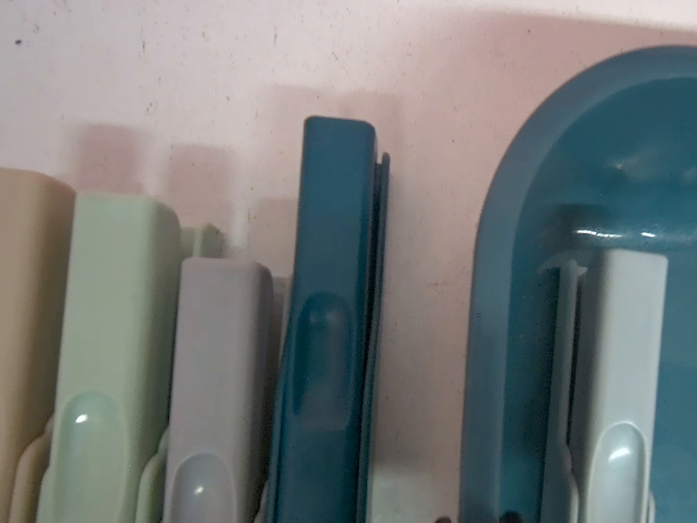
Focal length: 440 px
Less than 14 inches from the camera: is that where pixel x=334, y=18 is? Return a boolean. true
the depth at pixel x=445, y=20, in inches? 6.7 inches
Depth estimate for pixel x=602, y=276, please. Measure in inches. 4.7 inches
the depth at pixel x=400, y=505, in inches? 5.7 inches
I'd like to know the distance between pixel x=366, y=142 and pixel x=334, y=18. Measure in inches. 2.7 inches
